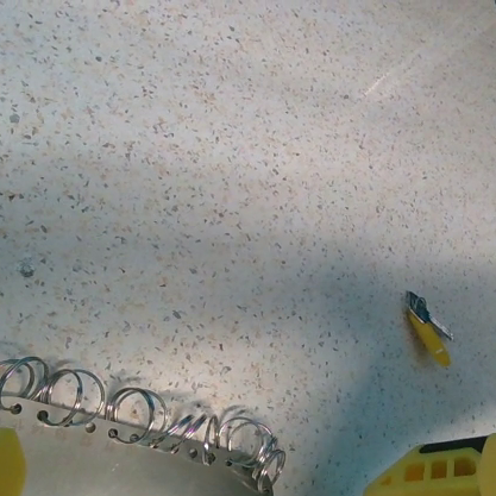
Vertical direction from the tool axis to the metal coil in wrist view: down
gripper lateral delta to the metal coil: right 0.3 inches
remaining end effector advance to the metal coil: 4.1 inches
